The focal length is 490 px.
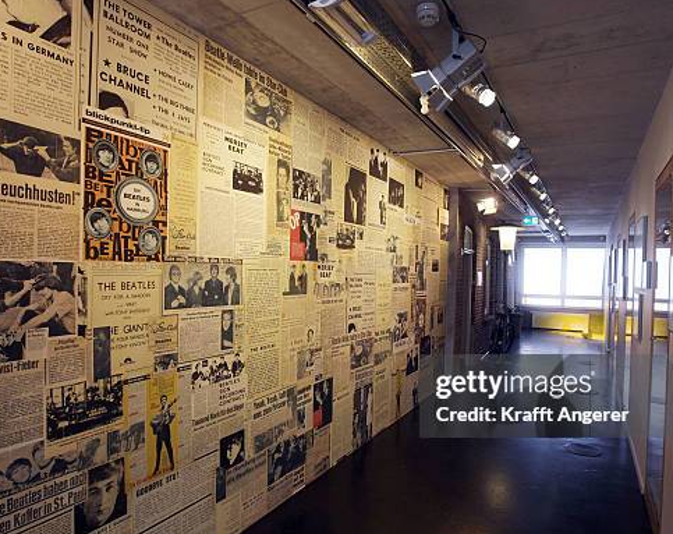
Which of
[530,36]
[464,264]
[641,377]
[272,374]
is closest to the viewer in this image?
[530,36]

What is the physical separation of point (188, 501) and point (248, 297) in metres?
1.01

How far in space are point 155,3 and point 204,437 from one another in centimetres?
189

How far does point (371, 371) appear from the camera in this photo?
4.04m

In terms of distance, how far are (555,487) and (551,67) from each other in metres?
2.60

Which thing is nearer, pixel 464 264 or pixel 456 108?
pixel 456 108

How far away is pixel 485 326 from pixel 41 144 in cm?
759

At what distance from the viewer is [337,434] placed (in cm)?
353

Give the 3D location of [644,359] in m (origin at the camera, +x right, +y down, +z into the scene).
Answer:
(2.00, 0.60, 3.16)

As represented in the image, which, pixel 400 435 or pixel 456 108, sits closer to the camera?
pixel 456 108

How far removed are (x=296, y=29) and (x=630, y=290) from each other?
367 centimetres

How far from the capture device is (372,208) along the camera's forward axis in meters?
3.97

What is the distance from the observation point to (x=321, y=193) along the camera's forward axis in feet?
10.7

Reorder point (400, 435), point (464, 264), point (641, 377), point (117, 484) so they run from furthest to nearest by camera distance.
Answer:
point (464, 264)
point (400, 435)
point (641, 377)
point (117, 484)

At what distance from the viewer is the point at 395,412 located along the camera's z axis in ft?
14.8

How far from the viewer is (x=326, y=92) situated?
2992 mm

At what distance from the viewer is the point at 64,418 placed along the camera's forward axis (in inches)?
67.8

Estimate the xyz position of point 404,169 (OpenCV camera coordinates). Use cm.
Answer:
(63, -89, 456)

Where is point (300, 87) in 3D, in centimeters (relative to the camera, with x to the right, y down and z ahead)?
(-21, -105, 293)

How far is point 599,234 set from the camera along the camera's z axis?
40.9 ft

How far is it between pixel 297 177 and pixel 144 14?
1.23m

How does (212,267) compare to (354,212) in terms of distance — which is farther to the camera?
(354,212)

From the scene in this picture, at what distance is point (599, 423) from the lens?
468cm
